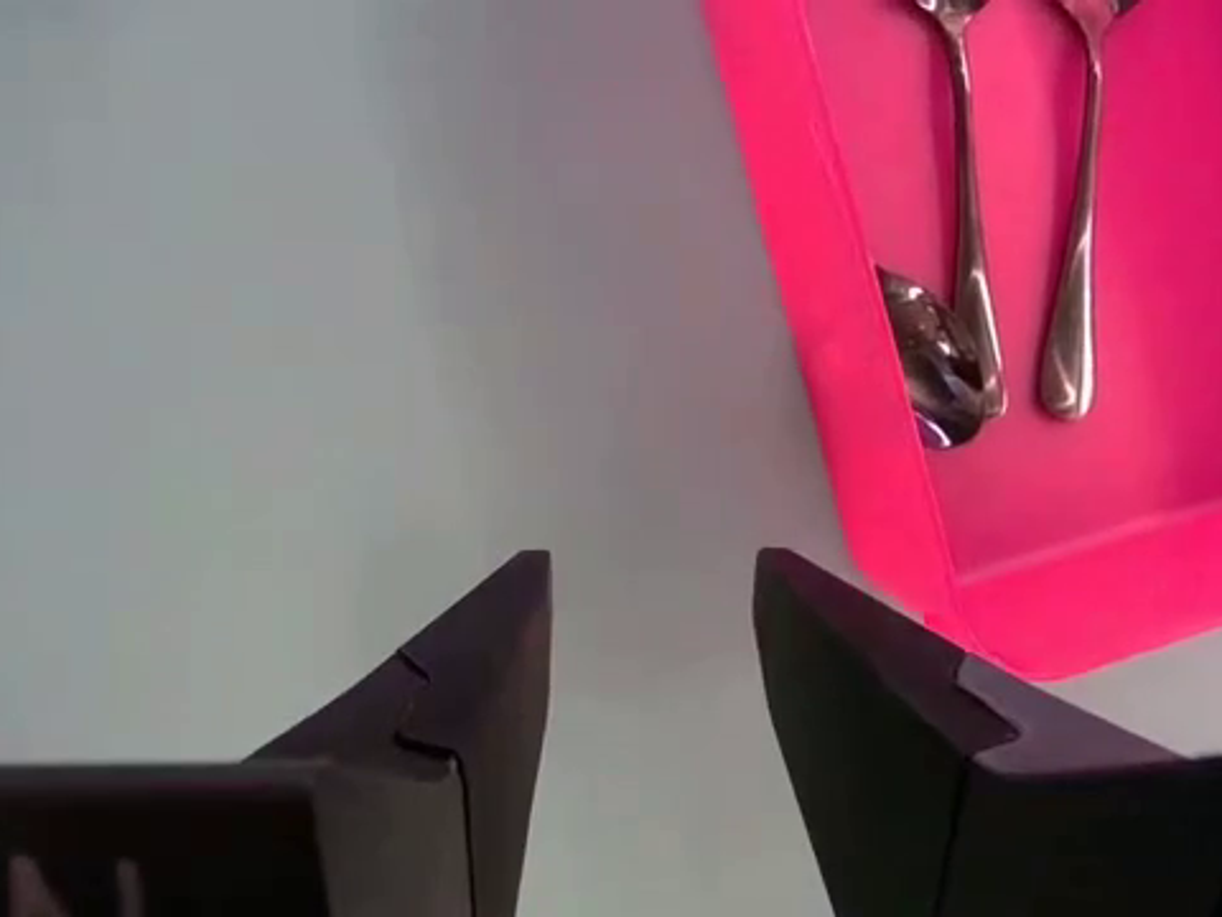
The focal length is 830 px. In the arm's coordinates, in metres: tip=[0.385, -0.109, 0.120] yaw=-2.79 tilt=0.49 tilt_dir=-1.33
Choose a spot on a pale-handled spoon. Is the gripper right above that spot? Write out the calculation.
Pale-handled spoon: pixel (1070, 342)
Going straight down, the gripper lands at: (608, 582)
Offset right in the image: about 0.138 m
Offset up in the image: about 0.072 m
Image right, in the arm's axes = (cos(yaw), sin(yaw)) = (cos(-2.79), sin(-2.79)) = (-0.939, -0.344)
Image up, in the arm's axes = (-sin(yaw), cos(yaw)) = (0.344, -0.939)
Move = offset right * image right + offset up * image up = 0.138 * (-0.939, -0.344) + 0.072 * (0.344, -0.939) = (-0.105, -0.115) m
Goal = tip + move = (0.385, -0.109) + (-0.105, -0.115) = (0.280, -0.224) m
Distance to move = sqrt((-0.105)^2 + (-0.115)^2) = 0.156 m
Lined up (within 0.02 m)? 0.156 >= 0.02, so no
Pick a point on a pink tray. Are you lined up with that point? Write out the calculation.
Pink tray: pixel (1088, 538)
Going straight down, the gripper lands at: (608, 582)
Offset right in the image: about 0.146 m
Offset up in the image: about 0.014 m
Image right, in the arm's axes = (cos(yaw), sin(yaw)) = (cos(-2.79), sin(-2.79)) = (-0.939, -0.344)
Image up, in the arm's axes = (-sin(yaw), cos(yaw)) = (0.344, -0.939)
Move = offset right * image right + offset up * image up = 0.146 * (-0.939, -0.344) + 0.014 * (0.344, -0.939) = (-0.132, -0.063) m
Goal = tip + move = (0.385, -0.109) + (-0.132, -0.063) = (0.253, -0.172) m
Distance to move = sqrt((-0.132)^2 + (-0.063)^2) = 0.146 m
Lined up (within 0.02 m)? 0.146 >= 0.02, so no
